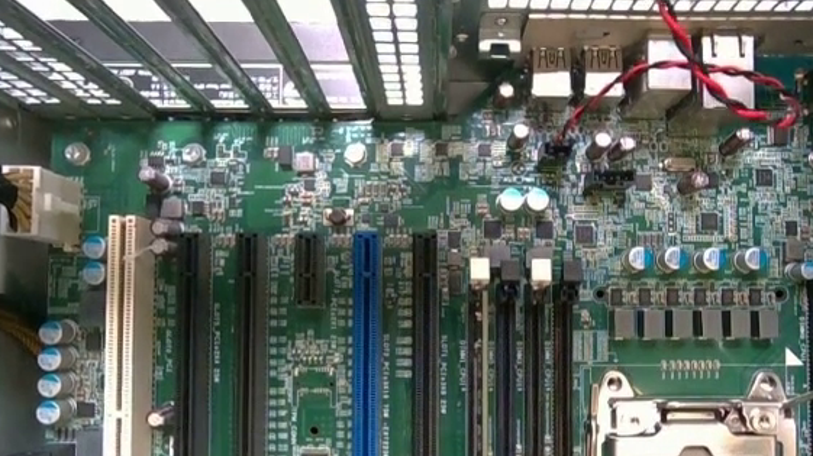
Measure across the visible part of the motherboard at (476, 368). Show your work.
Actual size ≈ 27.1 cm
Edges: (45, 382), (809, 358)
Apparent size = √((809 − 45)² + (382 − 358)²) = 764 px
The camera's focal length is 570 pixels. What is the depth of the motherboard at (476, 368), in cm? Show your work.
Distance = focal length × actual size / apparent size = 570 × 27.1 / 764 = 20.2 cm
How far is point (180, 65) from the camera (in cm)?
20.0
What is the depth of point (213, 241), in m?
0.20
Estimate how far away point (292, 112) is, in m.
0.20
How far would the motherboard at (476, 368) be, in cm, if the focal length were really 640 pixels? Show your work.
Distance = focal length × actual size / apparent size = 640 × 27.1 / 764 = 22.7 cm
